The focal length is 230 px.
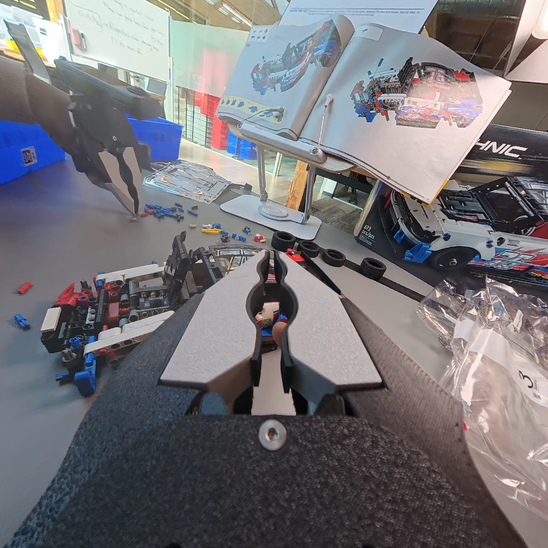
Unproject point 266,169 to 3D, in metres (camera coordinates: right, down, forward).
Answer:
(-0.143, -2.047, 4.510)

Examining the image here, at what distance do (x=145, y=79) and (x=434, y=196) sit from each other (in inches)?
152.82

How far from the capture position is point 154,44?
241.4 centimetres

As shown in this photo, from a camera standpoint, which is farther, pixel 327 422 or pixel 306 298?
pixel 306 298

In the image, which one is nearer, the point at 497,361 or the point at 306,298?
the point at 306,298

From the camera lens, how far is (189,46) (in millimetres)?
4222

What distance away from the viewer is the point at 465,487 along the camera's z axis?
46mm

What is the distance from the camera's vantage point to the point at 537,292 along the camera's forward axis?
339 mm

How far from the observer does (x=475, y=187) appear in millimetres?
366

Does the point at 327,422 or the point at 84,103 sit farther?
the point at 84,103

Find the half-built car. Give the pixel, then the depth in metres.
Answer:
[118, 305], 0.207 metres

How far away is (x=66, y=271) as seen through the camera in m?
0.26

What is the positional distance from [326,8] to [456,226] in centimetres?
45.6

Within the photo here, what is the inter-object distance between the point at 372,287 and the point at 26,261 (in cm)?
46.6

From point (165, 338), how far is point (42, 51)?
5173mm

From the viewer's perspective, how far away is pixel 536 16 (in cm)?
31.0

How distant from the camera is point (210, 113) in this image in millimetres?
4684

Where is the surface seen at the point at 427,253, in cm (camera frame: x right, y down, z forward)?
(29.3, -3.9, 43.8)

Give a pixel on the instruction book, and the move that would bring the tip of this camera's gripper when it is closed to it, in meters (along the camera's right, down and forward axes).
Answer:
[370, 83], offset (0.154, -0.288, 0.212)
